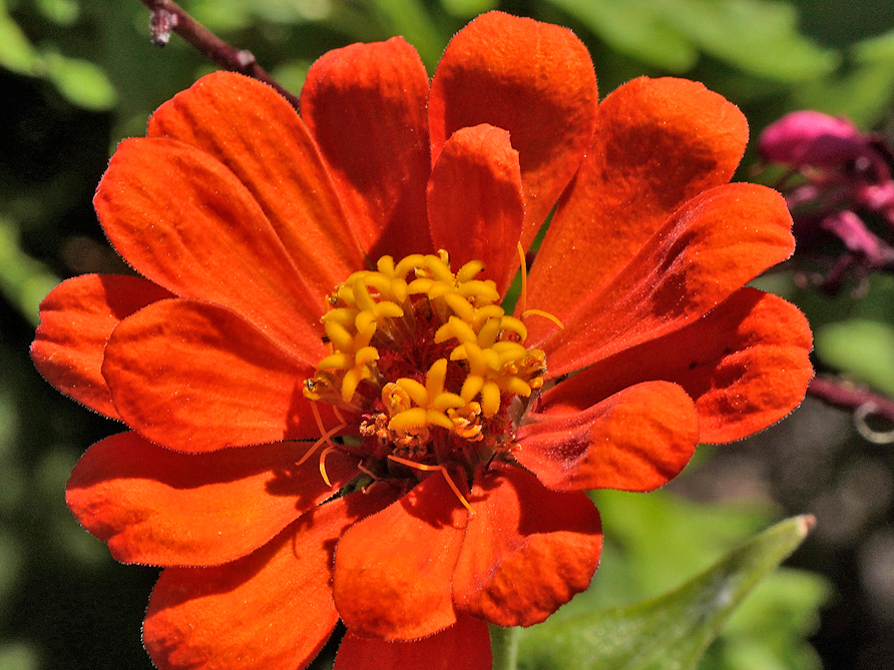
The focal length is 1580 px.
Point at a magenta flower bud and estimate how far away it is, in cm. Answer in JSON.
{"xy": [813, 141], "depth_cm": 14.2}
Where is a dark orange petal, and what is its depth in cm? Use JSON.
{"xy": [194, 499], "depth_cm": 11.9}
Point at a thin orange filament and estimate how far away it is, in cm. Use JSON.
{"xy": [445, 478], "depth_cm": 12.3}
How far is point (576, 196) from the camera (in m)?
0.125
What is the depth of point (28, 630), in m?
0.183
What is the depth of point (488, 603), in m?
0.105
